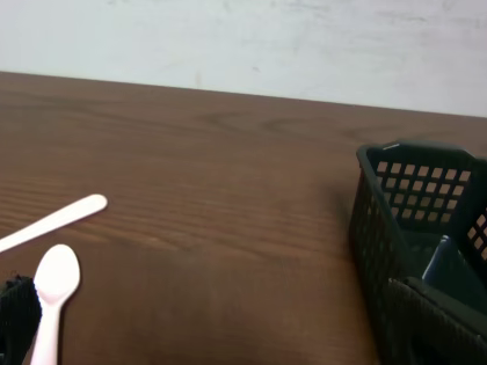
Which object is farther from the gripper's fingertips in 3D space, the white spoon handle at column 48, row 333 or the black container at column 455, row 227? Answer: black container
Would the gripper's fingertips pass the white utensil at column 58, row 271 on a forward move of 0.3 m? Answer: Yes
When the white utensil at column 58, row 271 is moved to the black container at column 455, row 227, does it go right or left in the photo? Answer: right
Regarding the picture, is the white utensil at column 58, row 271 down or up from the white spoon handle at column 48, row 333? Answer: up
